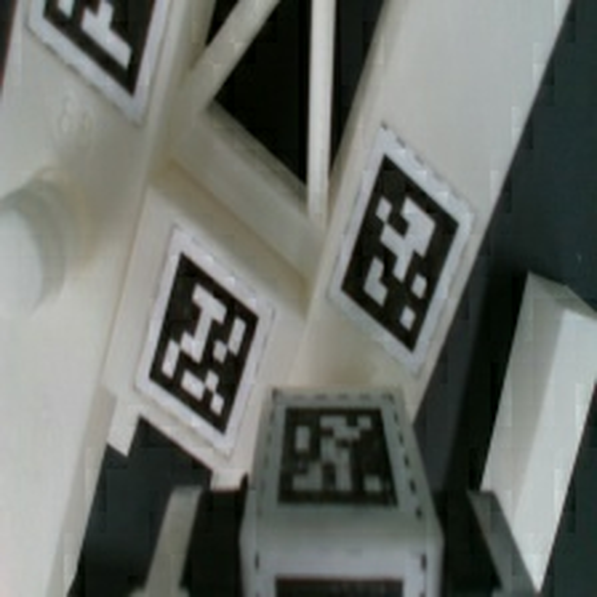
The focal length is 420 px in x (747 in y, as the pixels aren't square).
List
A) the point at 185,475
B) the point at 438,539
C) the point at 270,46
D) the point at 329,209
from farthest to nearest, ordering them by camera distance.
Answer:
the point at 185,475 > the point at 270,46 > the point at 329,209 > the point at 438,539

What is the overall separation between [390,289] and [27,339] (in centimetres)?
8.7

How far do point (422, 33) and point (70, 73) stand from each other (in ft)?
0.254

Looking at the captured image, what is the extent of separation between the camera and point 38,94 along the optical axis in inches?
3.68

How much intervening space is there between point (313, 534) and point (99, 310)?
6.5 centimetres

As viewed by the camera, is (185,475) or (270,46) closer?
(270,46)

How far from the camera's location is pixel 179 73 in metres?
0.100

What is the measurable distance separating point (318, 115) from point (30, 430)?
8.4cm

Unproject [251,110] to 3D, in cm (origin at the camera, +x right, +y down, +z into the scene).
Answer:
(-2.2, -4.5, 18.6)

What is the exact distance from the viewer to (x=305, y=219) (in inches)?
4.20

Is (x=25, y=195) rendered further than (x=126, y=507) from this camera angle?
No

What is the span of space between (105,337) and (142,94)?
3.4cm

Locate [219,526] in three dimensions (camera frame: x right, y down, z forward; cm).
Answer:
(-1.4, 2.2, 7.2)

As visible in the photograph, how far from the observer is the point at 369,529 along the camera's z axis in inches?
2.50

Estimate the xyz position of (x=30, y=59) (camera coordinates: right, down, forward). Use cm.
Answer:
(-6.0, -2.9, 9.2)

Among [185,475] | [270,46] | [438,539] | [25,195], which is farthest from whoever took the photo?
[185,475]

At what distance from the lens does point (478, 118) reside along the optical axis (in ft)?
0.311

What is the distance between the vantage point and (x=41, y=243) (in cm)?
8.5

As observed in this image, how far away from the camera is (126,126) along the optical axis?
95mm

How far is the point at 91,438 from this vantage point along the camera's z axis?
0.360 ft

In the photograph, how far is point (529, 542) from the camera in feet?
0.623

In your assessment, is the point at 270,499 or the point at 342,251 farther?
the point at 342,251

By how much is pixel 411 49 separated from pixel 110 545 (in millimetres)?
211
